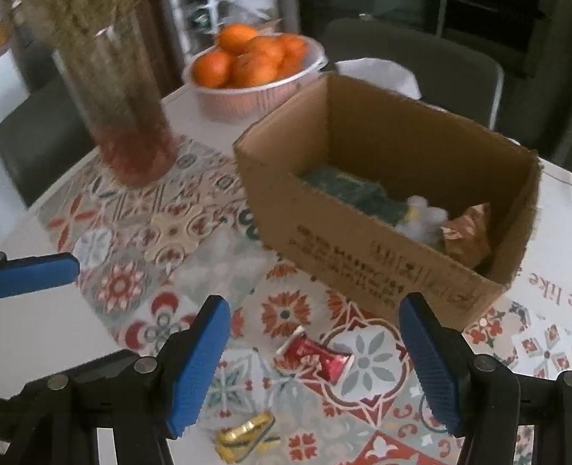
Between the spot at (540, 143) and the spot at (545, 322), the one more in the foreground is the spot at (545, 322).
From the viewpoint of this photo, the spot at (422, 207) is 30.1 centimetres away.
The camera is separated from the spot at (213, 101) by 49.8 centimetres.
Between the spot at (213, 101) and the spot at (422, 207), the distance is 37.5 centimetres.
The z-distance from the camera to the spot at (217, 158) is 48.6 centimetres.
